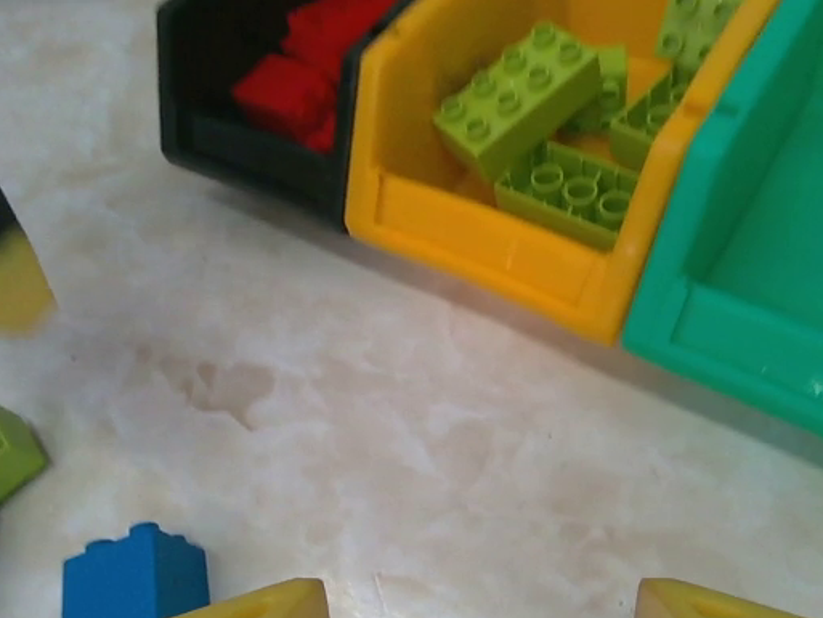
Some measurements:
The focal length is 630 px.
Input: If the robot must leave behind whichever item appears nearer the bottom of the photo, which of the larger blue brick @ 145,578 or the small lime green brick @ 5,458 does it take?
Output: The small lime green brick.
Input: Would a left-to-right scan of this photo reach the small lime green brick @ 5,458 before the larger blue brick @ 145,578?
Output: Yes.
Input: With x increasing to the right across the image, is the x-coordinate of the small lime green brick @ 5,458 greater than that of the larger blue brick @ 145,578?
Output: No.
